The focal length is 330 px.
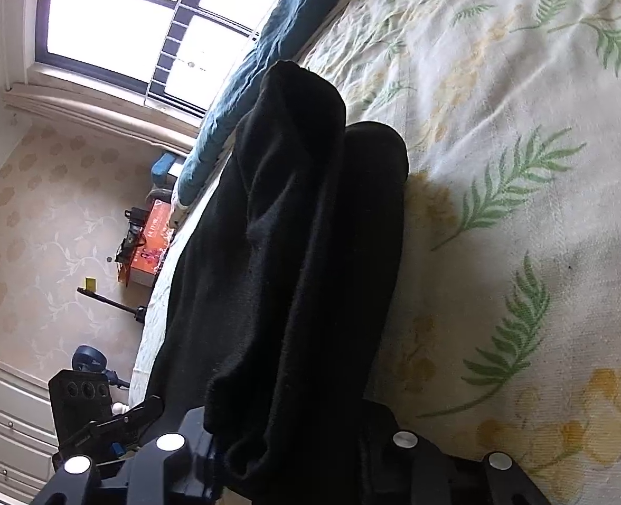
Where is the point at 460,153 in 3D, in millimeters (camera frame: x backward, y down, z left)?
(-126, -44, -64)

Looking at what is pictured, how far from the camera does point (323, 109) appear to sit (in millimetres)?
120

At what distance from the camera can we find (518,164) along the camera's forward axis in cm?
9.7

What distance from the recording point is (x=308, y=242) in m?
0.103

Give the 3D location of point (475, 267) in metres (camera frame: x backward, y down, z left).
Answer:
(-0.099, 0.003, -0.055)

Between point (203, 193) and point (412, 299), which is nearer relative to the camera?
point (412, 299)

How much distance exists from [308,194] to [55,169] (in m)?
2.861

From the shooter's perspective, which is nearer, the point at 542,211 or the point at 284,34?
the point at 542,211

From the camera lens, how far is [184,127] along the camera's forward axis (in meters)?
2.074

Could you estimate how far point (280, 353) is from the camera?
0.091 m

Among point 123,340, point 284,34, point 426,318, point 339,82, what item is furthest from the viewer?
point 123,340

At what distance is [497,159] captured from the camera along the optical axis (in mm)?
106

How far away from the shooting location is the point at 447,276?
0.108m

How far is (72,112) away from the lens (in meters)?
1.755

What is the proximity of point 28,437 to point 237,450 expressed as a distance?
8.063 ft

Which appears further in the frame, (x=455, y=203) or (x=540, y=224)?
(x=455, y=203)

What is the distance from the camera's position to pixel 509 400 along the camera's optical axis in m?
0.069

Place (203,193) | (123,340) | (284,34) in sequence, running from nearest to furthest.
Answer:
(284,34), (203,193), (123,340)

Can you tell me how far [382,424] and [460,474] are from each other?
29 mm

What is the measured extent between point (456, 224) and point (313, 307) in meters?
0.064

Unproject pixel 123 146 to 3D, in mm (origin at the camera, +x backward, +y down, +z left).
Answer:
(-2280, -934, 1509)

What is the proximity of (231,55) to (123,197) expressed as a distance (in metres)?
1.382
